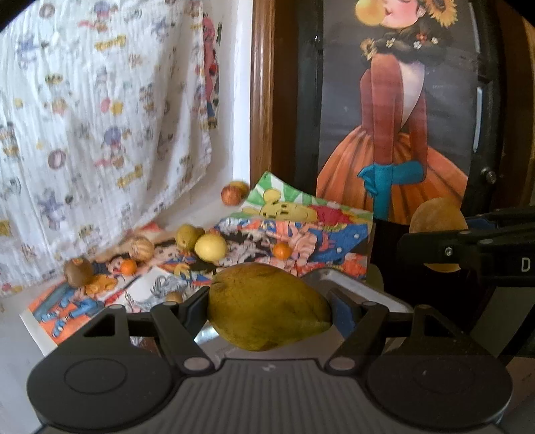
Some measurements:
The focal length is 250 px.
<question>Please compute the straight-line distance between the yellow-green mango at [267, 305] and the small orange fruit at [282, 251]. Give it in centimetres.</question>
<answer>37.0 cm</answer>
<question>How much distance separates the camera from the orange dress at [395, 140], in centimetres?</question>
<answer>77.1 cm</answer>
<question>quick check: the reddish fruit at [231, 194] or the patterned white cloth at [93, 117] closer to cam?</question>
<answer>the patterned white cloth</answer>
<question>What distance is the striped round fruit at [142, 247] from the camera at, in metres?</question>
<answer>0.449 m</answer>
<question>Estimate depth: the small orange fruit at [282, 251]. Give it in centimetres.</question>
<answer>48.7 cm</answer>
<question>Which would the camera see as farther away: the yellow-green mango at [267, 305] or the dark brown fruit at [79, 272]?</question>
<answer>the dark brown fruit</answer>
